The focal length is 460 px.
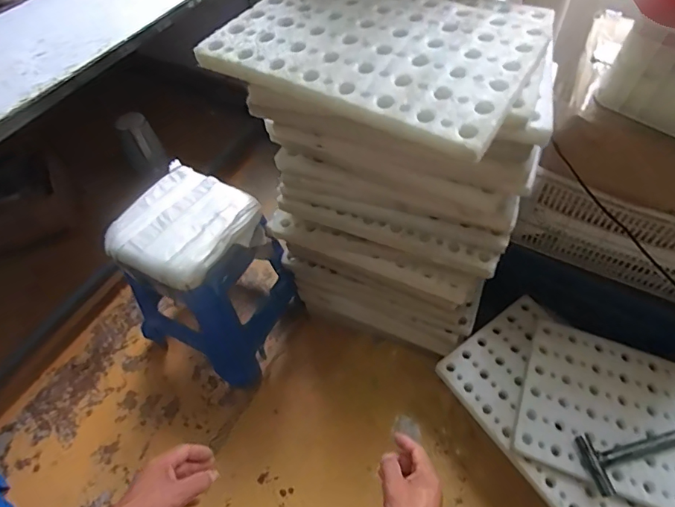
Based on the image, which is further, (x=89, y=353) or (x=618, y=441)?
(x=89, y=353)

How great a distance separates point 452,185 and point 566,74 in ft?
1.917

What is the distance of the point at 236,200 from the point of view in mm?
1196

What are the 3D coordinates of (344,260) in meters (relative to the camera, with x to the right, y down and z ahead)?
(0.022, 0.016, 1.224)

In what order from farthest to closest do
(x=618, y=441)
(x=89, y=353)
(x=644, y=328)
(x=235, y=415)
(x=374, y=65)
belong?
(x=89, y=353), (x=235, y=415), (x=644, y=328), (x=618, y=441), (x=374, y=65)

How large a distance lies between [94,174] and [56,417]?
0.854 m

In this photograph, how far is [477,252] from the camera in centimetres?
99.9

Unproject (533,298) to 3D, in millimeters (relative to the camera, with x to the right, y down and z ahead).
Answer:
(574, 130, 1310)

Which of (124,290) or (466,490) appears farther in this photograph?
(124,290)

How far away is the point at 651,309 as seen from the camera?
3.904 ft

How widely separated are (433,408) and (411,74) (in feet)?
3.371

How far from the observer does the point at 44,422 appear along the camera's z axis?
1476mm

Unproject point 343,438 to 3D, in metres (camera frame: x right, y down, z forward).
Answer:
(0.021, 0.531, 1.373)

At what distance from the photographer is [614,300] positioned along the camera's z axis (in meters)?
1.229

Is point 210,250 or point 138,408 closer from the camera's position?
point 210,250

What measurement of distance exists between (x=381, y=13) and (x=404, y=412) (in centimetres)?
109.9

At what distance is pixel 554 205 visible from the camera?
1112 millimetres

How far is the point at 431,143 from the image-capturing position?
0.665m

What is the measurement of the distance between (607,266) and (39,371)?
5.690 feet

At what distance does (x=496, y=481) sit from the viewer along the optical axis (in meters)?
1.251

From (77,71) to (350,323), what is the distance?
1014 mm

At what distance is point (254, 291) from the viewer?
5.527 ft

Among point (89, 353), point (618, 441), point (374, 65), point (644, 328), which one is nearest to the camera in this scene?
point (374, 65)
